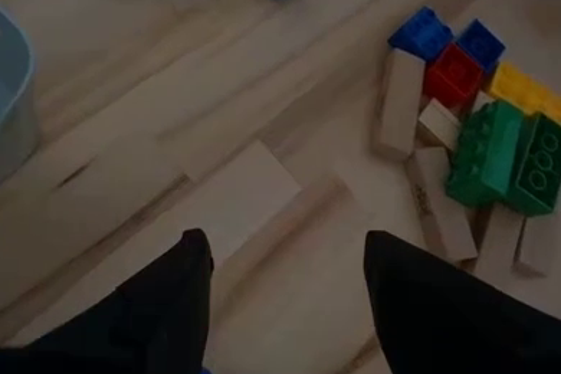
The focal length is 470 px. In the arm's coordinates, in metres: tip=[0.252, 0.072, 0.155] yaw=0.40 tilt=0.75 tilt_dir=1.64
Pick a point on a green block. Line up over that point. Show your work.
Green block: at (488, 135)
Going straight down, the gripper lands at: (183, 307)
Offset right in the image ≈ 0.176 m
Offset up in the image ≈ 0.103 m
Image right, in the arm's axes = (cos(yaw), sin(yaw)) = (cos(0.40), sin(0.40)) = (0.921, 0.389)
Image up, in the arm's axes = (-sin(yaw), cos(yaw)) = (-0.389, 0.921)
Move = offset right · image right + offset up · image up = 0.176 · (0.921, 0.389) + 0.103 · (-0.389, 0.921) = (0.122, 0.163) m
New position = tip + move = (0.252, 0.072) + (0.122, 0.163) = (0.374, 0.235) m
Distance to move = √(0.122² + 0.163²) = 0.204 m
Lined up to begin with (within 0.02 m)? 0.204 ≥ 0.02, so no
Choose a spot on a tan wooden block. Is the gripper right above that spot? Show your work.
Tan wooden block: at (443, 213)
Going straight down, the gripper lands at: (183, 307)
Offset right in the image ≈ 0.161 m
Offset up in the image ≈ 0.060 m
Image right, in the arm's axes = (cos(yaw), sin(yaw)) = (cos(0.40), sin(0.40)) = (0.921, 0.389)
Image up, in the arm's axes = (-sin(yaw), cos(yaw)) = (-0.389, 0.921)
Move = offset right · image right + offset up · image up = 0.161 · (0.921, 0.389) + 0.060 · (-0.389, 0.921) = (0.125, 0.118) m
New position = tip + move = (0.252, 0.072) + (0.125, 0.118) = (0.377, 0.190) m
Distance to move = √(0.125² + 0.118²) = 0.172 m
Lined up (within 0.02 m)? 0.172 ≥ 0.02, so no
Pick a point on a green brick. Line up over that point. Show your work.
Green brick: at (545, 141)
Going straight down, the gripper lands at: (183, 307)
Offset right in the image ≈ 0.234 m
Offset up in the image ≈ 0.111 m
Image right, in the arm's axes = (cos(yaw), sin(yaw)) = (cos(0.40), sin(0.40)) = (0.921, 0.389)
Image up, in the arm's axes = (-sin(yaw), cos(yaw)) = (-0.389, 0.921)
Move = offset right · image right + offset up · image up = 0.234 · (0.921, 0.389) + 0.111 · (-0.389, 0.921) = (0.172, 0.193) m
New position = tip + move = (0.252, 0.072) + (0.172, 0.193) = (0.424, 0.265) m
Distance to move = √(0.172² + 0.193²) = 0.259 m
Lined up to begin with (within 0.02 m)? 0.259 ≥ 0.02, so no
